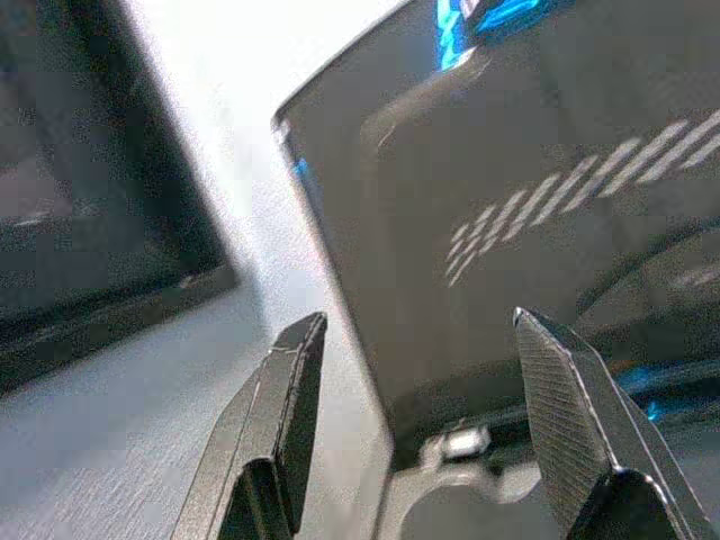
1. What distance separates the surface at (x=231, y=275) from the camera (mm)?
452 mm
2. Judge whether the surface at (x=311, y=423) lies more than 40 mm away from the camera.
yes
3. Can you tell if the surface at (x=330, y=106) is more than 100 mm away from the camera?
yes
